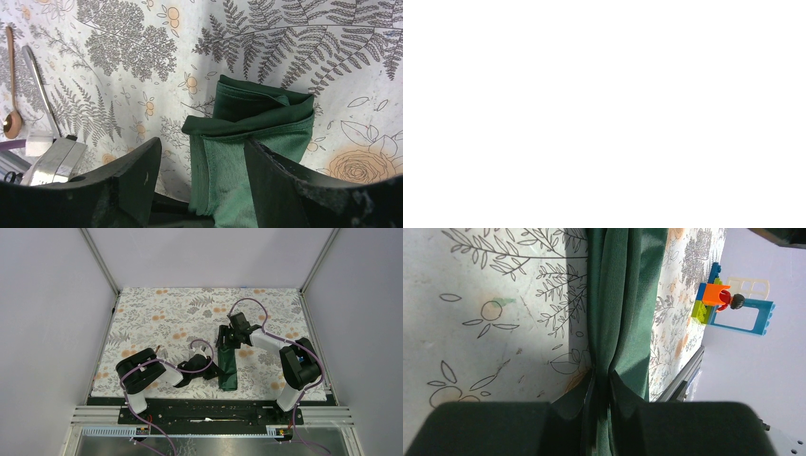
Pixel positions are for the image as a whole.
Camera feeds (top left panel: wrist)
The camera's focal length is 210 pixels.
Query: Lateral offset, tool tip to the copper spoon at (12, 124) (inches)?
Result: The sideways correction needed to align the end effector with the copper spoon at (12, 124) is 13.6in to the left.
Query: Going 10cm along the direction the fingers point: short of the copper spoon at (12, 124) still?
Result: yes
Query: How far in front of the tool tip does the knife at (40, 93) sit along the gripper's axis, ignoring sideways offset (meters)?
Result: The gripper's remaining advance to be level with the knife at (40, 93) is 0.136m.
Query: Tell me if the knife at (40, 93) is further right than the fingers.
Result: no
